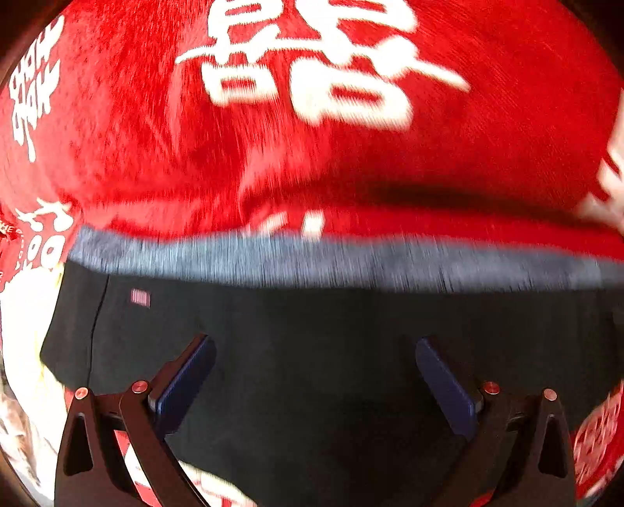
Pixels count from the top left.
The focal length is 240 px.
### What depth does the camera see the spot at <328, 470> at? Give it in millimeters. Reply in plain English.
In camera coordinates, the spot at <328, 470> has a depth of 127mm.

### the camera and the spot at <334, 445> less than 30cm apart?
Yes

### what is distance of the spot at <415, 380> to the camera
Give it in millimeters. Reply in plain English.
The range from the camera to the spot at <415, 380> is 147mm.

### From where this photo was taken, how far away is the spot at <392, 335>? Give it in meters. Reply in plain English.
The spot at <392, 335> is at a depth of 0.163m.

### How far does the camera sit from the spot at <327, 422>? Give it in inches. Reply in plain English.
The camera sees the spot at <327, 422> at a depth of 5.6in.

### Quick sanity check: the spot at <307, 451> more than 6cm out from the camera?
Yes

